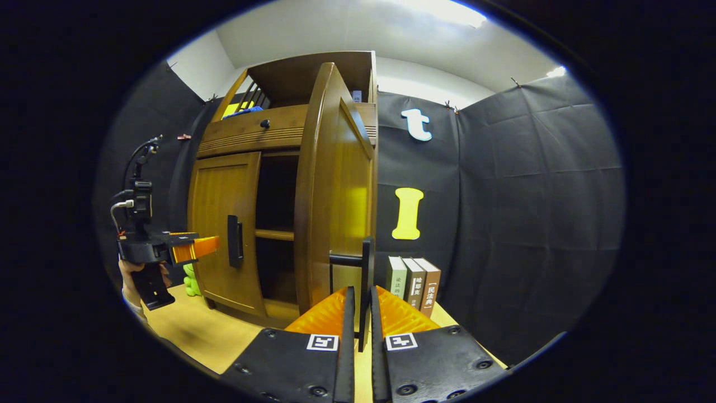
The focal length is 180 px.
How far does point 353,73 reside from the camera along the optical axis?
619 mm

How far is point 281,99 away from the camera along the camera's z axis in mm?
807

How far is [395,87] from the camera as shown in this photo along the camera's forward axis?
4.045ft

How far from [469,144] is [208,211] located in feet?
4.467

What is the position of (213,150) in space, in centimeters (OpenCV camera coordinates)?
(-43.0, -18.4, 37.4)

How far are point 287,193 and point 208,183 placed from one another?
1.118 feet

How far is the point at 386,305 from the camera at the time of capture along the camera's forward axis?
0.098 m

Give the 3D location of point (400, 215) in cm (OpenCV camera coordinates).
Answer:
(23.6, 6.1, 98.7)

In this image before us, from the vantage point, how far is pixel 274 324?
1.278 feet

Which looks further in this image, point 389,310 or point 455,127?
point 455,127

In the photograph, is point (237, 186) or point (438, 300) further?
point (438, 300)

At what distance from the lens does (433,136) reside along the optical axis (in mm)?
1010

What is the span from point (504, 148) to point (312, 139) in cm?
103.7

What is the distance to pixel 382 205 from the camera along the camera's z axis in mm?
982

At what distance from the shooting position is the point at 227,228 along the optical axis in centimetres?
33.6

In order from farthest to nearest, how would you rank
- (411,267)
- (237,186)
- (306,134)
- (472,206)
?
(472,206) > (411,267) > (237,186) > (306,134)

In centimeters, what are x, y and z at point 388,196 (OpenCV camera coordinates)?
(16.4, -5.6, 98.2)

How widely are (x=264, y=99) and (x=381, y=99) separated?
2.474 ft

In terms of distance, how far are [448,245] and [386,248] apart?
1.329 ft

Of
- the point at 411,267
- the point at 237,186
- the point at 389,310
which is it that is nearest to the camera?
the point at 389,310

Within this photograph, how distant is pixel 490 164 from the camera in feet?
2.593

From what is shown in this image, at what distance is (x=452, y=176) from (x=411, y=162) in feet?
0.954
